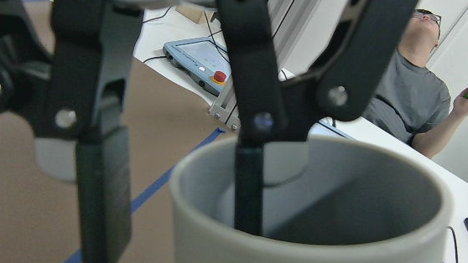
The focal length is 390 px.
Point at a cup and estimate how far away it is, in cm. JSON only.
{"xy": [356, 224], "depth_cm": 15.3}
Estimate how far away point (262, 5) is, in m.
0.094
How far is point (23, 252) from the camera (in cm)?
31.4
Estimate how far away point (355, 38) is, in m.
0.096
